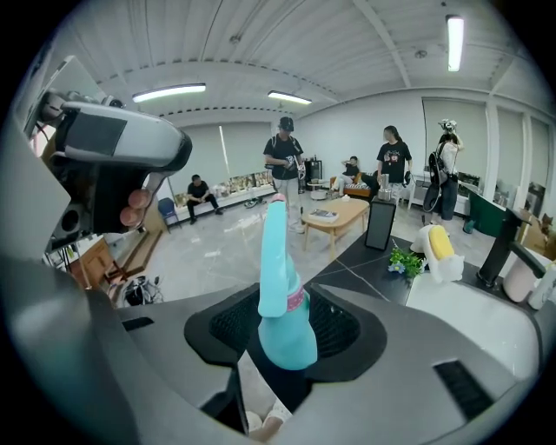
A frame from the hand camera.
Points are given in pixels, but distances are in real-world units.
The vector from point 233,203 to point 387,129 has a length of 3.8 metres.
Between point 166,247 and point 373,257, the nearer to the camera turns out to be point 373,257.
The distance from the camera to point 255,113 is 3.2 metres.
